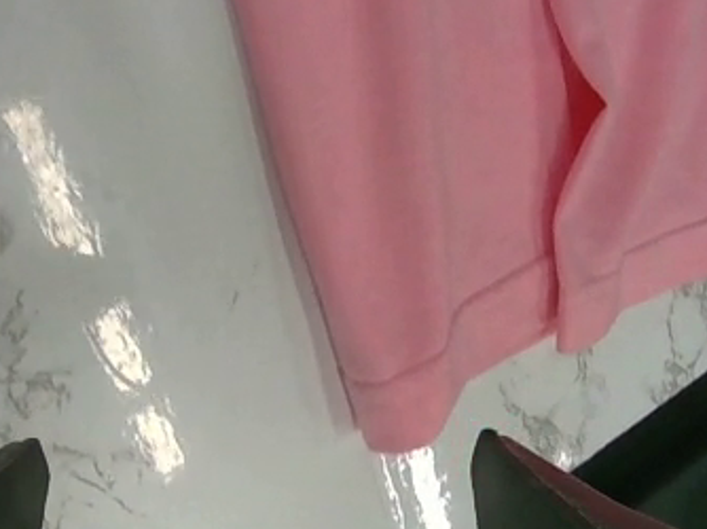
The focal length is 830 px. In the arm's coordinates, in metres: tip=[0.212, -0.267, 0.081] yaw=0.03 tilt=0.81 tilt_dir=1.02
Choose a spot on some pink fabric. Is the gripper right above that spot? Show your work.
Pink fabric: pixel (502, 37)
Going straight down, the gripper lands at: (115, 376)
Error right in the picture ≈ 0.124 m
Error up in the picture ≈ 0.088 m
Picture right, in the arm's axes = (cos(yaw), sin(yaw)) = (cos(0.03), sin(0.03)) = (1.000, 0.030)
Picture up, in the arm's axes = (-sin(yaw), cos(yaw)) = (-0.030, 1.000)
Move = error right × picture right + error up × picture up = 0.124 × (1.000, 0.030) + 0.088 × (-0.030, 1.000) = (0.121, 0.092) m
Goal = tip + move = (0.212, -0.267) + (0.121, 0.092) = (0.333, -0.175) m
Length of the move = √(0.121² + 0.092²) = 0.152 m
Lined up (within 0.02 m)? 0.152 ≥ 0.02, so no
